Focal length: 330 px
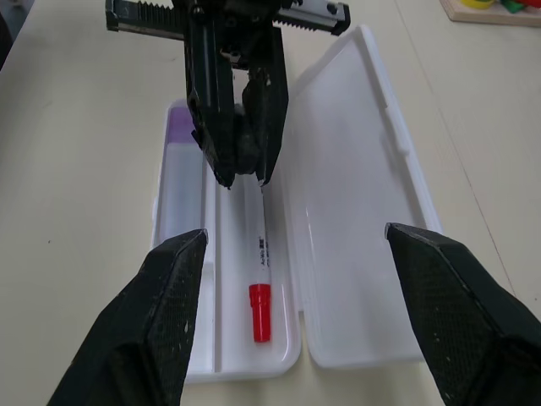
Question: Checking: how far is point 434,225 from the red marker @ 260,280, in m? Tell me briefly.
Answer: Somewhere around 0.108 m.

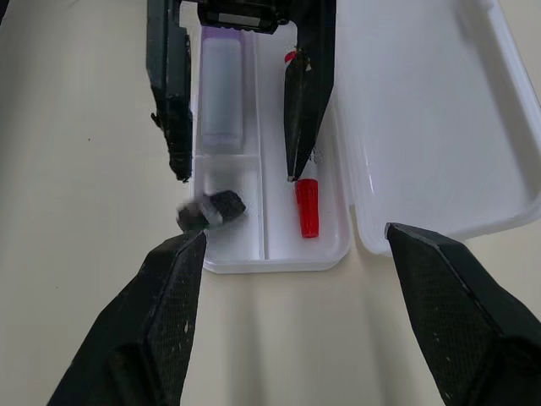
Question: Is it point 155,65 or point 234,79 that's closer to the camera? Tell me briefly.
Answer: Point 155,65 is in front.

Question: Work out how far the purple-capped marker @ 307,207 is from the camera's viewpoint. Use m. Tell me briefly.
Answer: The camera is 0.189 m from the purple-capped marker @ 307,207.

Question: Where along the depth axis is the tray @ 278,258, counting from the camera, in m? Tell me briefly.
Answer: Maybe 0.185 m.

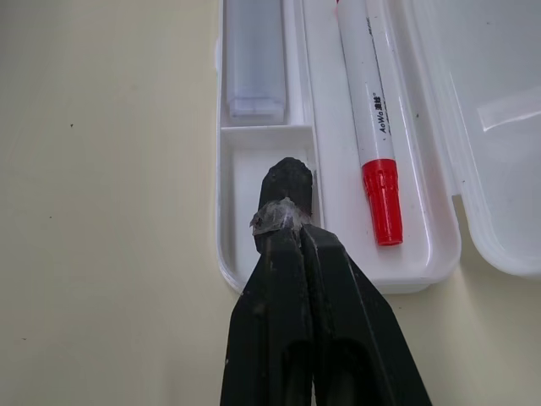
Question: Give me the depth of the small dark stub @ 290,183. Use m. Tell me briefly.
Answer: It's about 0.122 m away.

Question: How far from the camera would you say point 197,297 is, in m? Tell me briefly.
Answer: That's 0.126 m.

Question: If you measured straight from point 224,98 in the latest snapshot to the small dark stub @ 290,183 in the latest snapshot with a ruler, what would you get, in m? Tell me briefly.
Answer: Around 0.049 m.

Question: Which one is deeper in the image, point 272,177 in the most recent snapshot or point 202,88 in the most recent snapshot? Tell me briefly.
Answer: That would be point 202,88 in the most recent snapshot.

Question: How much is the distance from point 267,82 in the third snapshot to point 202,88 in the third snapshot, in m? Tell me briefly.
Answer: approx 0.033 m

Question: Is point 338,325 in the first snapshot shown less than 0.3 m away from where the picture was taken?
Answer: yes

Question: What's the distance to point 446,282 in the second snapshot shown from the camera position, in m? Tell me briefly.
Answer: Approximately 0.071 m.

